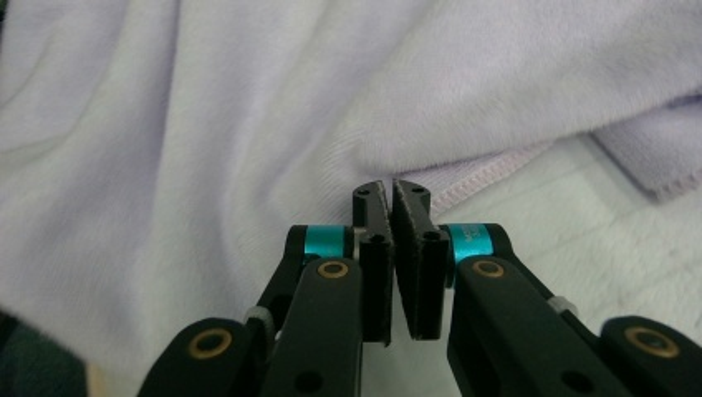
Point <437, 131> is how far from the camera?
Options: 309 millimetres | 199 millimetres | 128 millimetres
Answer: 128 millimetres
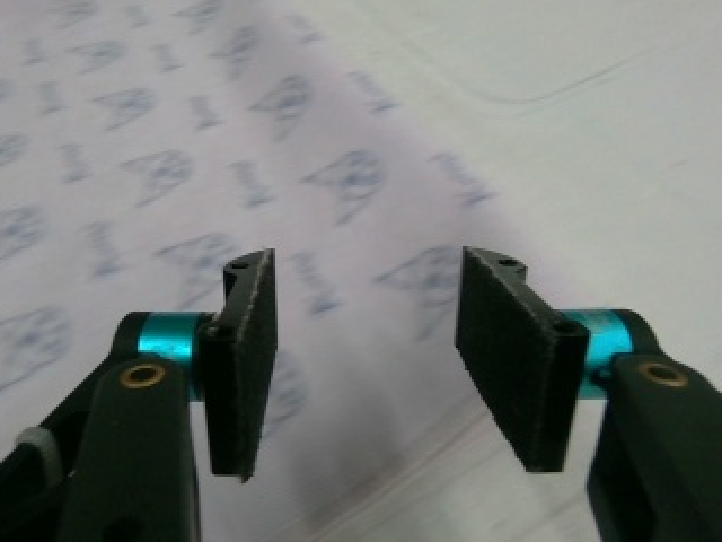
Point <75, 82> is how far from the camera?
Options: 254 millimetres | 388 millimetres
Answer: 254 millimetres
